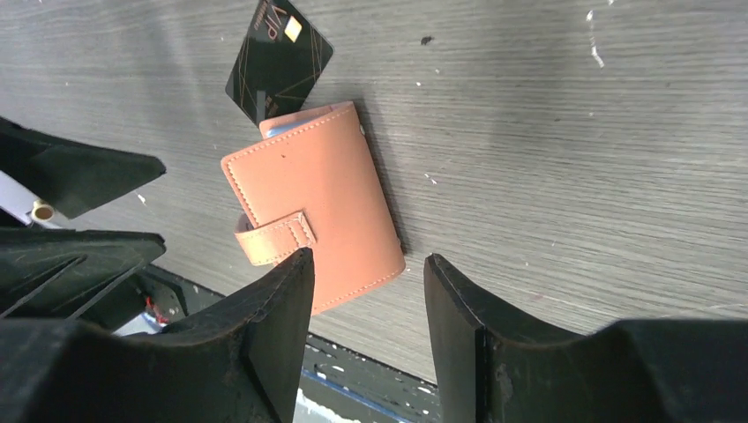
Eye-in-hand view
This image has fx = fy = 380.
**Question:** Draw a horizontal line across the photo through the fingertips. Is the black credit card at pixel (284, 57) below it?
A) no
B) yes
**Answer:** A

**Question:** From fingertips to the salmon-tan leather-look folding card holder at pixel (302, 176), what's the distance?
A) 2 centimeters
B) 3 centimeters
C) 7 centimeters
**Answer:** C

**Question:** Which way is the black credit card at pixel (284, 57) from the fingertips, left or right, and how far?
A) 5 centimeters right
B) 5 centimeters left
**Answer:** B

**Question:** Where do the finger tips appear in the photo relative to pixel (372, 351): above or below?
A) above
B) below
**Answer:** A

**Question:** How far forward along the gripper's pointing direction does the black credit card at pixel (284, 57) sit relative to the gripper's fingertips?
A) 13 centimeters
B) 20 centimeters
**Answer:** A

